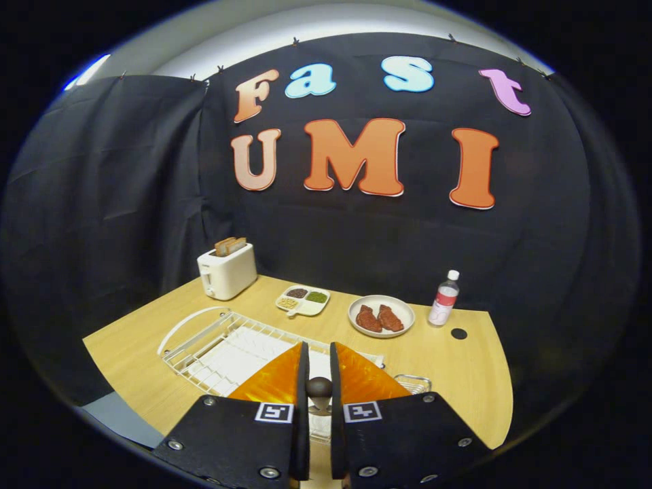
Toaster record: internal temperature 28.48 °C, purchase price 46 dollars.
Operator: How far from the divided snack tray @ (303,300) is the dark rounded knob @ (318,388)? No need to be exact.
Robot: 59 centimeters
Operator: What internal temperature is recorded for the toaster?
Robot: 28.48 °C
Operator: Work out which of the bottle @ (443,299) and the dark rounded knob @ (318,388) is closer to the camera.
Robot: the dark rounded knob
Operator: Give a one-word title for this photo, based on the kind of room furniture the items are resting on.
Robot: Tabletop
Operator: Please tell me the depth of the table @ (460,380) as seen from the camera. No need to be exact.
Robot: 33 centimeters
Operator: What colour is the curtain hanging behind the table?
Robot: The curtain is black.
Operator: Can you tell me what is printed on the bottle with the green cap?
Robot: The bottle's cap is white, not green, and the print on its label is too small for me to read.
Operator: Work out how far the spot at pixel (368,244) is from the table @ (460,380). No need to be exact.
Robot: 56 centimeters
